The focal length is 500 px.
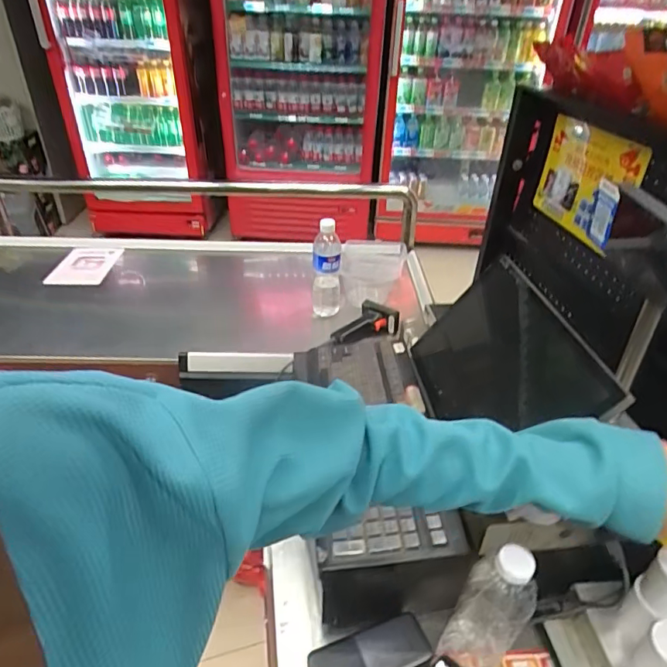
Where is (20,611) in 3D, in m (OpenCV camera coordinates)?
(-0.110, 0.098, 0.175)

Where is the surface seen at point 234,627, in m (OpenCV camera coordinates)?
(-0.271, 0.808, 1.362)

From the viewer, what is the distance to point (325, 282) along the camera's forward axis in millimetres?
1143

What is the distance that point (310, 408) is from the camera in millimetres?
327

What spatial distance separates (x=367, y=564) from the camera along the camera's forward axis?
1.700 feet

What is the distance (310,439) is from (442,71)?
2.498 meters

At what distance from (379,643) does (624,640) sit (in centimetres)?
26.2

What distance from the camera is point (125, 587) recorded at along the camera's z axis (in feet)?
0.751

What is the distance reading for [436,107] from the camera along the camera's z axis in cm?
261.2

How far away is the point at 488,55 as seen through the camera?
7.592 ft

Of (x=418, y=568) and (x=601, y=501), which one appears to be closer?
(x=601, y=501)

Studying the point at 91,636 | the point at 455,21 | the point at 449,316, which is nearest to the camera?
the point at 91,636

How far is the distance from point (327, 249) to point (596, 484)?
83.7 centimetres

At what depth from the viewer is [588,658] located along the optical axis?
1.825ft

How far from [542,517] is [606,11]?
2.469 meters

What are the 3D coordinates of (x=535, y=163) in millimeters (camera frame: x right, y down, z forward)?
(446, -375, 1097)

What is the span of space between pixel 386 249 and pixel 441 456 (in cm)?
109.3

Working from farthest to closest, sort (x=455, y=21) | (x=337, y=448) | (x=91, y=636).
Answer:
(x=455, y=21) > (x=337, y=448) > (x=91, y=636)

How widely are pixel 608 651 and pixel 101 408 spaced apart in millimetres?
597

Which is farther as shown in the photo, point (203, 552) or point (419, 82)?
point (419, 82)

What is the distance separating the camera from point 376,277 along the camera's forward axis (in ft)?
3.990

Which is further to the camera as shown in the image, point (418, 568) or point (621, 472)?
point (418, 568)

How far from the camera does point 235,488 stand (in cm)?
25.5
